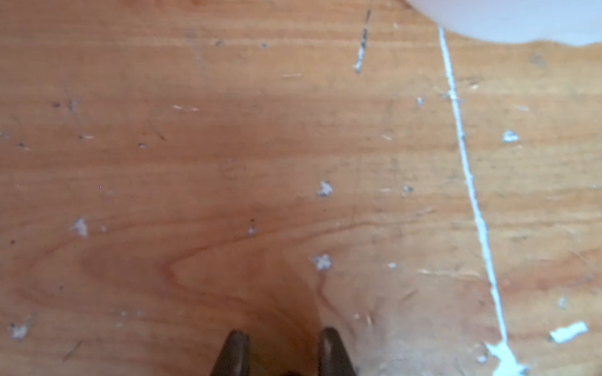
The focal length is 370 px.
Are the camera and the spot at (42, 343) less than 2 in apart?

No

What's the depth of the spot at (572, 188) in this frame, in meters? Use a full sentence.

The range from the camera to the spot at (572, 188) is 0.112 m.

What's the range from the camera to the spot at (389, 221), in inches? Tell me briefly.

The depth of the spot at (389, 221) is 4.2 in.

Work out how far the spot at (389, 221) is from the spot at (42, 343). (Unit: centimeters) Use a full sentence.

The segment joining the spot at (389, 221) and the spot at (42, 343) has a length of 9.5 cm.

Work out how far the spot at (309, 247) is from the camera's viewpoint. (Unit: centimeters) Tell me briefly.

The spot at (309, 247) sits 10.4 cm from the camera.

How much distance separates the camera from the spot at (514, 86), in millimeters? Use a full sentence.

The estimated depth of the spot at (514, 86) from the camera is 108 mm.

